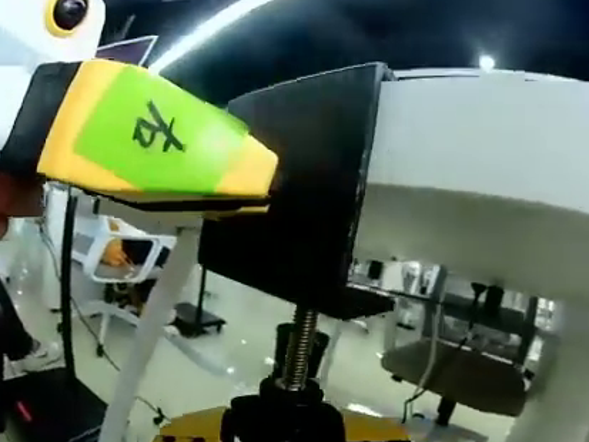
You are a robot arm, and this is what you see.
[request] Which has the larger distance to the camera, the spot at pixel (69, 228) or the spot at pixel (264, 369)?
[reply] The spot at pixel (264, 369)
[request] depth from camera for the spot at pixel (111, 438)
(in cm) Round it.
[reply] Approximately 52 cm
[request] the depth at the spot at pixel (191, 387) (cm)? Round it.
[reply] Approximately 110 cm
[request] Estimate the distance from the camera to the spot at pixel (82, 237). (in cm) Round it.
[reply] Approximately 121 cm
